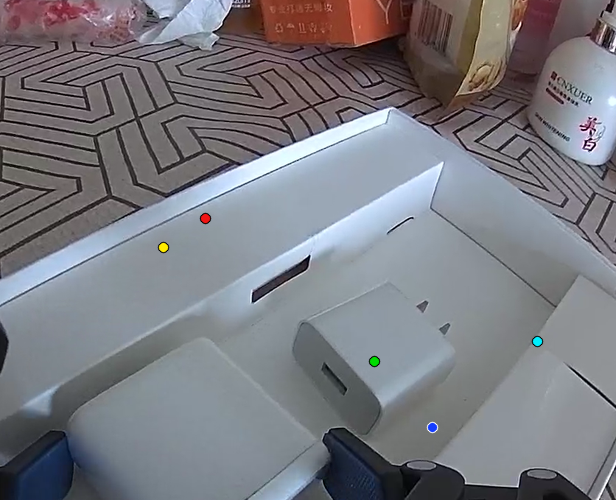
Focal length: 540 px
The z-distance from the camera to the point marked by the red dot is 19 cm.
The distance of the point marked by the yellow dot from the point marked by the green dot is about 8 cm.
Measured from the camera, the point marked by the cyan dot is 19 cm away.
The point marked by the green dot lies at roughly 17 cm from the camera.
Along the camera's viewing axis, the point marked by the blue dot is 18 cm out.
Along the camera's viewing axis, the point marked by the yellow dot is 18 cm out.
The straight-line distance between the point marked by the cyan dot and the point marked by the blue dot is 5 cm.
